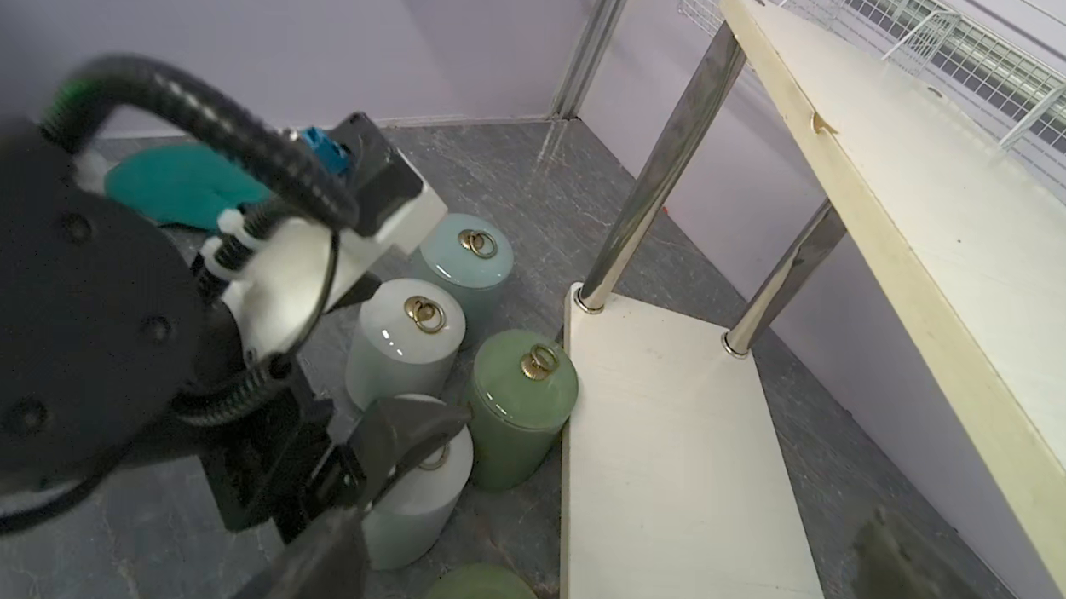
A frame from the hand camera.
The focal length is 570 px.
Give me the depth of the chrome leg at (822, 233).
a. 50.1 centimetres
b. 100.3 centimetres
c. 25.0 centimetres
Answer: a.
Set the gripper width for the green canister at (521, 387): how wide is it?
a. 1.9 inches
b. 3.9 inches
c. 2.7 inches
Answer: c.
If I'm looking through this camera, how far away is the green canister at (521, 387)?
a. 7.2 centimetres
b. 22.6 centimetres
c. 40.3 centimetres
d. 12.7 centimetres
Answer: c.
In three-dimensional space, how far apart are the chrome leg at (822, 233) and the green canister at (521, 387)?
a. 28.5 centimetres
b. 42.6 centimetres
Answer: a.
